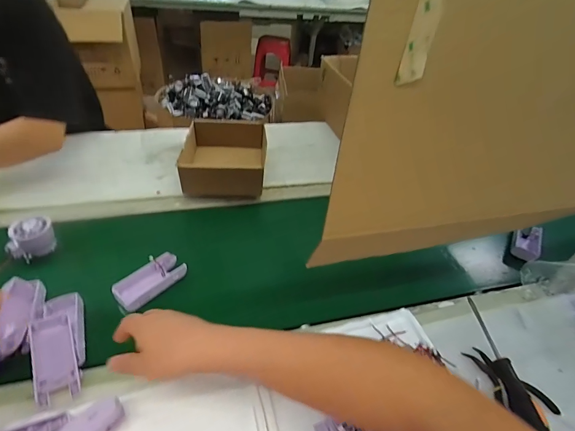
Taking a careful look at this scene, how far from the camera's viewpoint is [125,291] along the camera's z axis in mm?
526

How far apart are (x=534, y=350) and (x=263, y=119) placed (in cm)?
133.0

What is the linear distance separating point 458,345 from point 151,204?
0.612 m

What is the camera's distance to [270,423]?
39.5 centimetres

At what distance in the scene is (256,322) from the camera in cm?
81.2

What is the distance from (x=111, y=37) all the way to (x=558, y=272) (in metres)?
2.040

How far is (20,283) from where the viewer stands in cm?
50.0

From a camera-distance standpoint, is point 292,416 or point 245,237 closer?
point 292,416

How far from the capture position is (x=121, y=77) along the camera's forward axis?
1859 millimetres

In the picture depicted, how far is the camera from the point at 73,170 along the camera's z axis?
71.4cm

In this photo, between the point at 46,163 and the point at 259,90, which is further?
the point at 259,90

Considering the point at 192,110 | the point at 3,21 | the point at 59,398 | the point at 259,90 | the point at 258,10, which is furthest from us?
the point at 258,10

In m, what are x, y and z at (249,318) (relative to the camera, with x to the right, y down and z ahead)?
(-0.091, 0.244, 0.811)

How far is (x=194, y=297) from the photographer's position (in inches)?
31.81

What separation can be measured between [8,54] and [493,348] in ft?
3.337

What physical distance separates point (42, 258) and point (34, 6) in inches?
18.85

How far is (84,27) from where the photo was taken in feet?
5.725

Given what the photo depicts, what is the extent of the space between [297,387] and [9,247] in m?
0.522

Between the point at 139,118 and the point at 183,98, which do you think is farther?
the point at 139,118

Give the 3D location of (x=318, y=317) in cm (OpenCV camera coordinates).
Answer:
(7.1, 23.5, 78.6)

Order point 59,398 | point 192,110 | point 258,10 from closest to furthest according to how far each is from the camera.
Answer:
point 59,398 < point 192,110 < point 258,10

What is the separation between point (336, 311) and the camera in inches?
30.55

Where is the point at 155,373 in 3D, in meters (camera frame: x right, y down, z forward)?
(-0.128, 0.153, 0.330)
